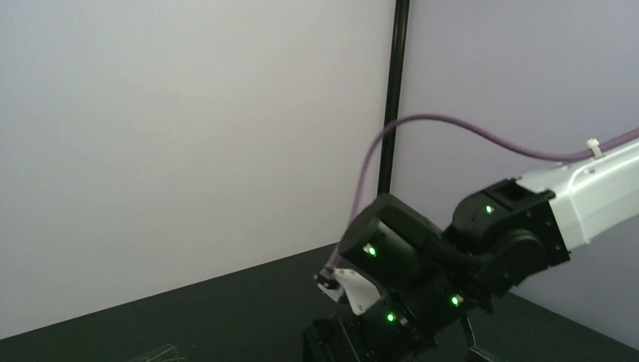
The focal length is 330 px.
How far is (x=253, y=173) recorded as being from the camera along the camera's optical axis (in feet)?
2.568

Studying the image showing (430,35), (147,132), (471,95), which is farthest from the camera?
(430,35)

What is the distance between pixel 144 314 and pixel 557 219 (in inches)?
26.35

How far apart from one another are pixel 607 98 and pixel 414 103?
44.5 centimetres

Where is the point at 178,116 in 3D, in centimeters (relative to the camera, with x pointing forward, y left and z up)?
(65.1, 28.5, 13.4)

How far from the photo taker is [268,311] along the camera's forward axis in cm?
64.1

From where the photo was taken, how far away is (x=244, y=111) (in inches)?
28.86

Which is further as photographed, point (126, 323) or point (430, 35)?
point (430, 35)

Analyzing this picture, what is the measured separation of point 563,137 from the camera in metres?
0.683

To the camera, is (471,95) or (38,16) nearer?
(38,16)

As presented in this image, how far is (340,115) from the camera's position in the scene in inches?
35.72

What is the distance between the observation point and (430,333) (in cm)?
28.0

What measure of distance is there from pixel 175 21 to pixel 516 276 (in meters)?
0.666

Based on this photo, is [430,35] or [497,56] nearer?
[497,56]

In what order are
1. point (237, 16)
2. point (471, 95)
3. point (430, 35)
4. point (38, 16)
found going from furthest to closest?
point (430, 35), point (471, 95), point (237, 16), point (38, 16)

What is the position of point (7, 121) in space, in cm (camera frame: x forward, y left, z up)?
(49.8, 48.4, 9.6)

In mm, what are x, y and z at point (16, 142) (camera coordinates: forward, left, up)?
(511, 481, 65)

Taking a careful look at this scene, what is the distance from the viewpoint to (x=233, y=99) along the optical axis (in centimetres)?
71.0

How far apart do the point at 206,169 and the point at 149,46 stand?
0.843 ft

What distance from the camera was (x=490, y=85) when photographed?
78.5cm

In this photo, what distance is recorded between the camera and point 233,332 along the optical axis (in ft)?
1.891

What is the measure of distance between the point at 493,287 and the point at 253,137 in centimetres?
61.9

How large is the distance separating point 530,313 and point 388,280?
0.592m
